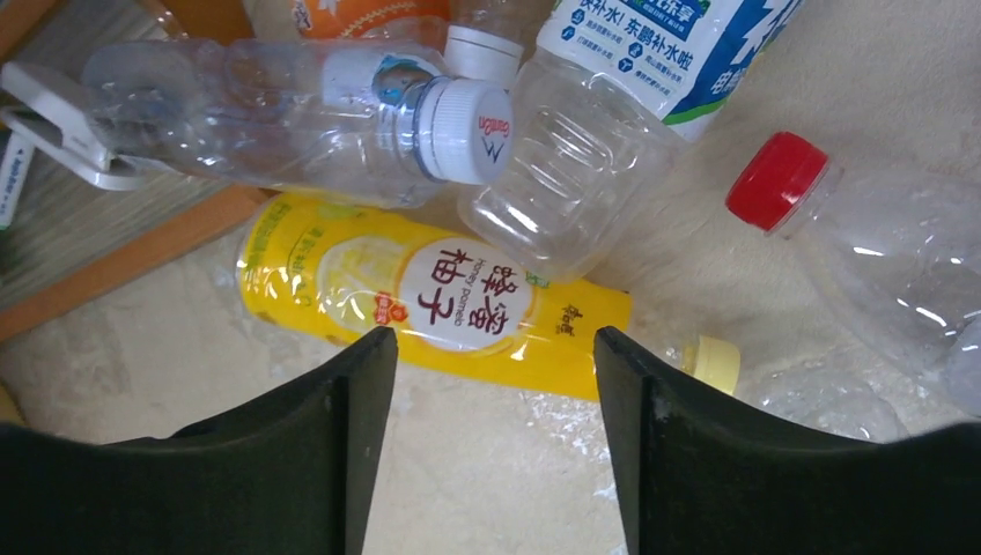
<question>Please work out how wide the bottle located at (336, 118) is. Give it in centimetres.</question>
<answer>5.0 centimetres</answer>
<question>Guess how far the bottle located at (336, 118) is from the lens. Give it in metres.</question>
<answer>0.159 metres</answer>
